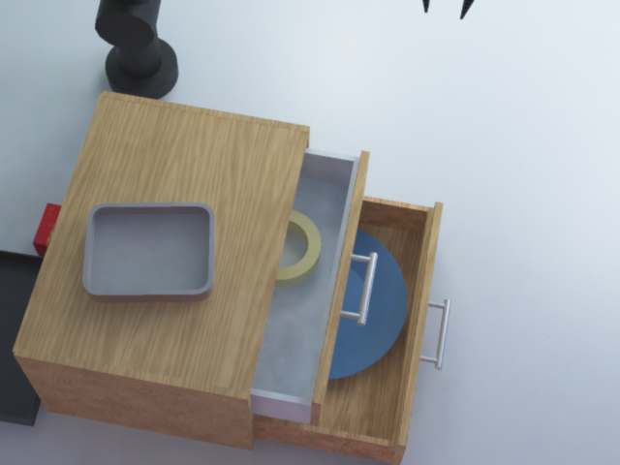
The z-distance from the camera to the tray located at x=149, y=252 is 1.39 m.
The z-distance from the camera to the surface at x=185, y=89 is 1.78 m.
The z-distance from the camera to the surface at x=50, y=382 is 1.39 m.
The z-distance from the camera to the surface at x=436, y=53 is 1.82 m.
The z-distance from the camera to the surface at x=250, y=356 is 1.33 m.
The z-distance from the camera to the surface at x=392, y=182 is 1.71 m.
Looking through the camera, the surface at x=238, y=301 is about 1.37 m away.
